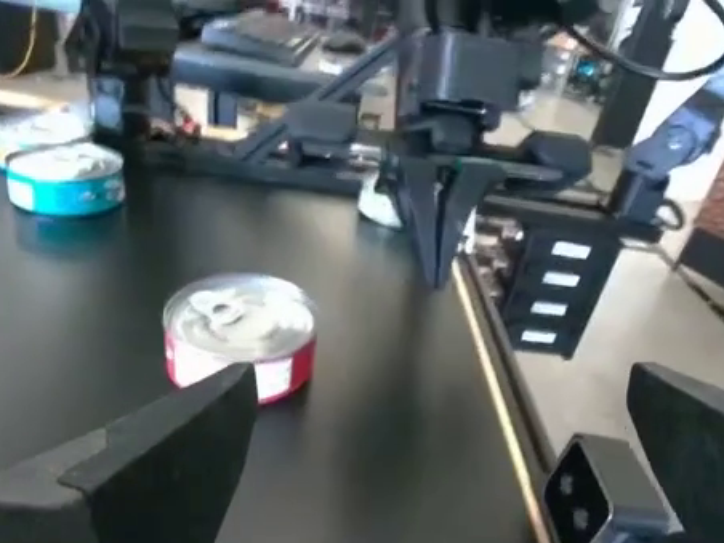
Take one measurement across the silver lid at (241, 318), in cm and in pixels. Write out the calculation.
Real span ≈ 7.7 cm
Edge pixels: (165, 318), (313, 318)
Span in the image = 313 - 165 = 148 px
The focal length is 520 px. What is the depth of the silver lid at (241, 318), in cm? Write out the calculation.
Depth = focal length * real span / span in the image = 520 * 7.7 / 148 = 27.1 cm
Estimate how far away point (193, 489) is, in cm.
8.1
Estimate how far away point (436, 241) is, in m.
0.304
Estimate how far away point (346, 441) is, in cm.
27.1
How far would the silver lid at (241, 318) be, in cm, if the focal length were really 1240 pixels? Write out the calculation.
Depth = focal length * real span / span in the image = 1240 * 7.7 / 148 = 64.5 cm
